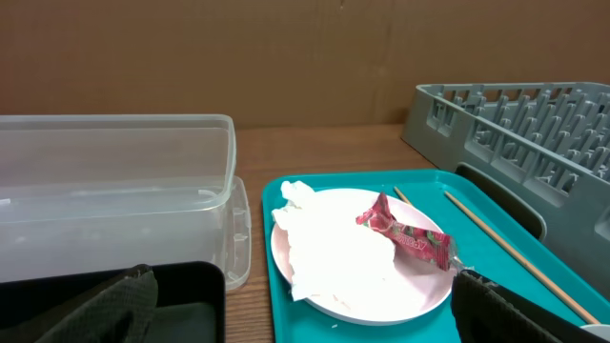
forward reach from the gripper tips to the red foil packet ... 15.3 centimeters
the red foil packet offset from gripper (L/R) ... right 11.0 centimeters
